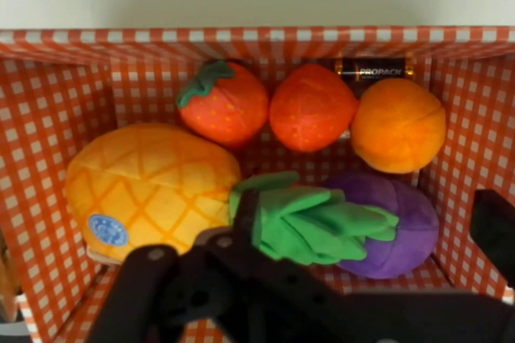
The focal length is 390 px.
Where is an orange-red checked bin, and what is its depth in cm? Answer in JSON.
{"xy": [14, 135], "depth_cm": 19.4}
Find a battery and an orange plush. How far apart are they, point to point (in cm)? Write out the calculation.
Battery: at (381, 68), depth ≈ 24.0 cm
Orange plush: at (398, 125), depth ≈ 22.2 cm
Gap in the image plane ≈ 3.6 cm
Depth gap = 24.0 - 22.2 = 1.8 cm
Total distance = sqrt(gap in the image plane^2 + depth gap^2) = sqrt(3.6^2 + 1.8^2) = 4.0 cm
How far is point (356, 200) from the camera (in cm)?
23.0
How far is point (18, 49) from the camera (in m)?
0.162
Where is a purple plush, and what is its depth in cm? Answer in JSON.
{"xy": [416, 225], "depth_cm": 23.1}
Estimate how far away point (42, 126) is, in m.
0.209
